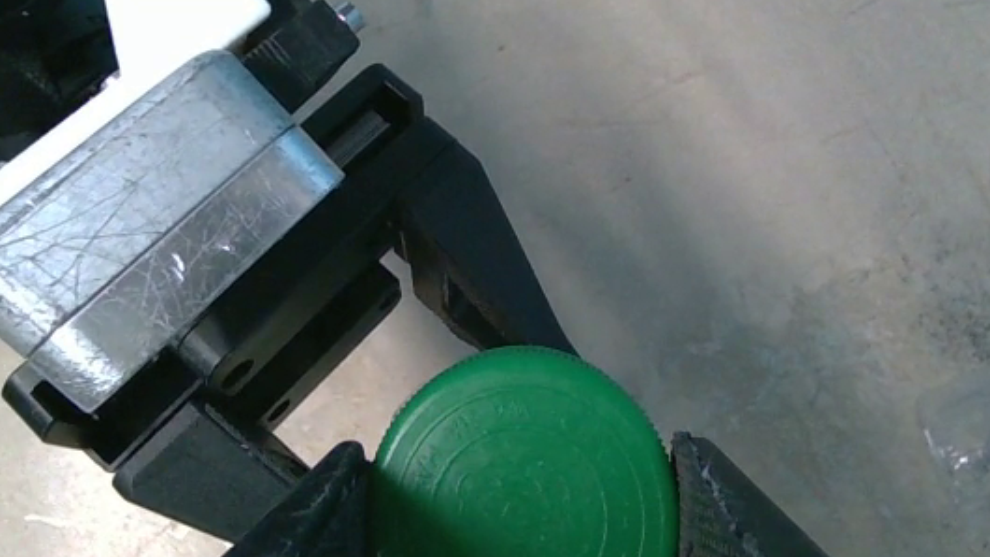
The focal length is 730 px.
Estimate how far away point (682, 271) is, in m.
0.325
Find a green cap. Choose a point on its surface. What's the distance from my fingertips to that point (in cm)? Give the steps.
Where the fingertips would meet: at (523, 479), depth ≈ 9.6 cm
Green cap: at (525, 503), depth ≈ 8.9 cm
Ahead = object depth − fingertip depth = 8.9 − 9.6 = -0.7 cm
Right of the fingertips ≈ 0.0 cm
Down from the fingertips ≈ 0.1 cm
Straight-line distance = √(ahead² + right² + down²) = √((-0.7)² + 0.0² + 0.1²) = 0.7 cm
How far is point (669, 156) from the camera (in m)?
0.349
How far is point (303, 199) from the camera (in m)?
0.092
